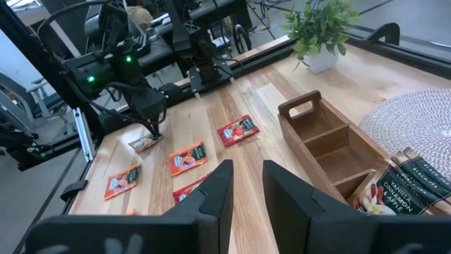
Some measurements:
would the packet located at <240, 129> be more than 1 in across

yes

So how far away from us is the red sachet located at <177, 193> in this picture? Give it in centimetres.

38.3 cm

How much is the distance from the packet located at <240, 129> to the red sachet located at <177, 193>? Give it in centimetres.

16.9 cm

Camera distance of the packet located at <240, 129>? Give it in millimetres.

455 mm

